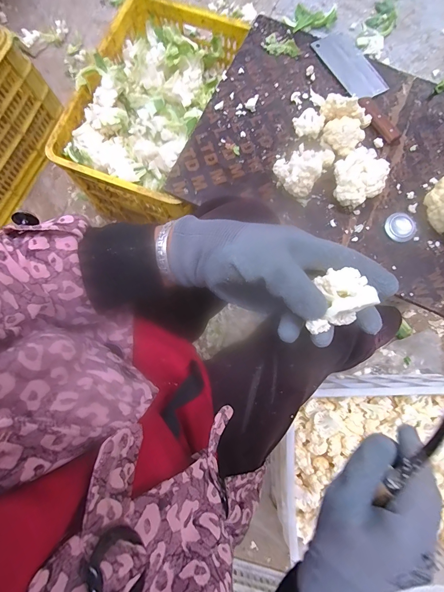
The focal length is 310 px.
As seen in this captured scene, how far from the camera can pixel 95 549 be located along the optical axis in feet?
0.576

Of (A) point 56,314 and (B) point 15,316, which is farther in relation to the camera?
(A) point 56,314

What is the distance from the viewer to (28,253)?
31.1 cm

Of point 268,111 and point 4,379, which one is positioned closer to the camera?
point 4,379

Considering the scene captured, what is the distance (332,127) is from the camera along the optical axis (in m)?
0.688

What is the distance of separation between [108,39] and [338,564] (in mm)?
1092

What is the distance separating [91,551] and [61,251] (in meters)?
0.246

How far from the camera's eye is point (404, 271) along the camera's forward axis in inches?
26.04

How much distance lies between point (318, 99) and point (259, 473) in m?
0.785

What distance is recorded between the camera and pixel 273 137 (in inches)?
28.00

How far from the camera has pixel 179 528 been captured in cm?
23.6

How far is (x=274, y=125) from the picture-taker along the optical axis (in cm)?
71.6

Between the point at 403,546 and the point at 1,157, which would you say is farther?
the point at 1,157

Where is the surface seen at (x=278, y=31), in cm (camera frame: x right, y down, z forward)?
(13.6, -64.3, 76.0)

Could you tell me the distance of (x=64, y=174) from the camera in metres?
1.034

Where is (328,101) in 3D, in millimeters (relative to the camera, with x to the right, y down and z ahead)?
(229, -420, 676)

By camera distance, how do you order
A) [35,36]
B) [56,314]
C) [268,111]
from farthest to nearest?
[35,36]
[268,111]
[56,314]

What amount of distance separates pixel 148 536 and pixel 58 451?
9.0 cm

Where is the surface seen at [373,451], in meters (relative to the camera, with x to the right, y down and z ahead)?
(0.129, 0.133, 0.267)

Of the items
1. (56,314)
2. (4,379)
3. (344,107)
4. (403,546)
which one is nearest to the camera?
(4,379)

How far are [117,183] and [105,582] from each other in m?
0.702

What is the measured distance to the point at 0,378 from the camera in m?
0.189

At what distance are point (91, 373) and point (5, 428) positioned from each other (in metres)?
0.108
